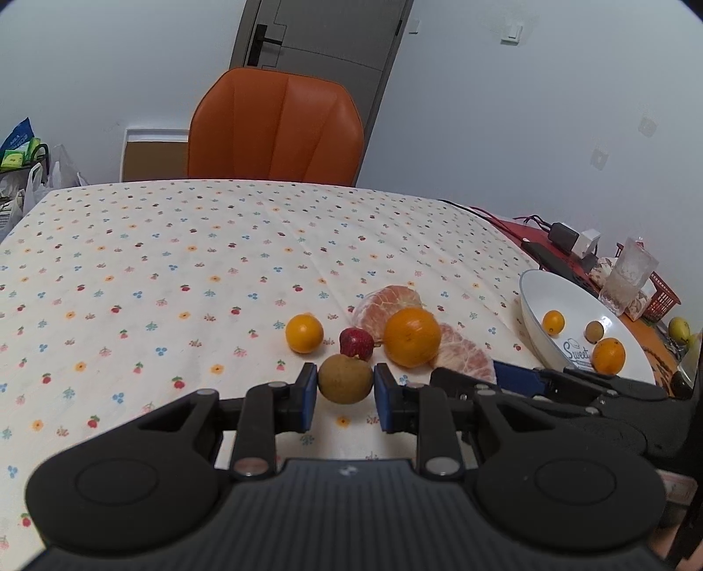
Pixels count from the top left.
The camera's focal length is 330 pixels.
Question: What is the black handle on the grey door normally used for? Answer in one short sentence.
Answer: It is used to open and close the door.

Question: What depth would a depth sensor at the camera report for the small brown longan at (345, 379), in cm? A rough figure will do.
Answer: Approx. 15cm.

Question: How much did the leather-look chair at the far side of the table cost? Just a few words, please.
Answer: Can't tell from the photo.

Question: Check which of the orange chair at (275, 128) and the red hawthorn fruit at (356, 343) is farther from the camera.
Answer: The orange chair.

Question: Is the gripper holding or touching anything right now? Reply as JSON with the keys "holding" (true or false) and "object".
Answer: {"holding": true, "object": "small round brown fruit"}

